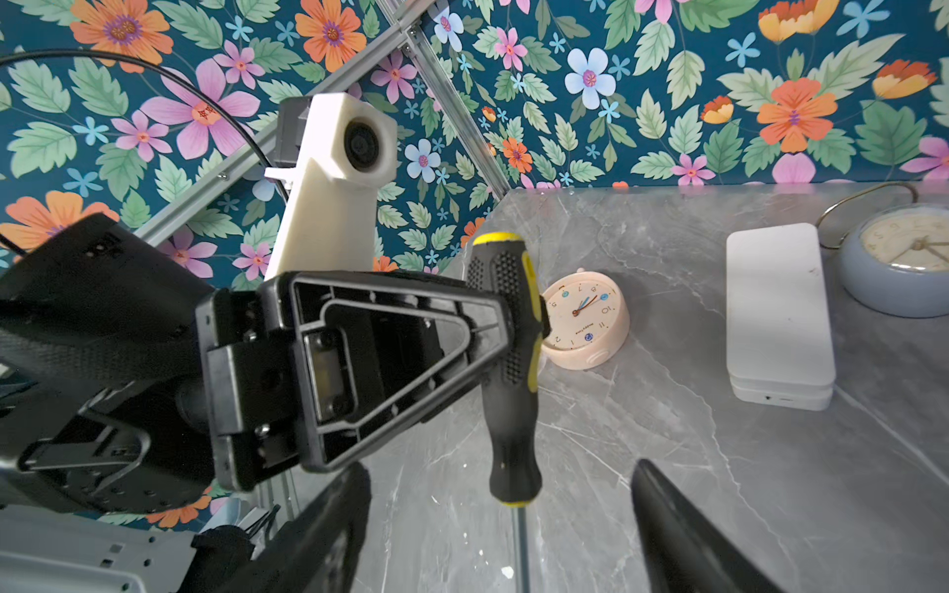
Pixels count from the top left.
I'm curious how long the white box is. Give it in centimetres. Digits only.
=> 15.1
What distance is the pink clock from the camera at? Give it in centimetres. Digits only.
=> 42.2
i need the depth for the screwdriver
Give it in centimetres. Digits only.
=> 10.4
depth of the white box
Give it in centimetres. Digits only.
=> 28.0
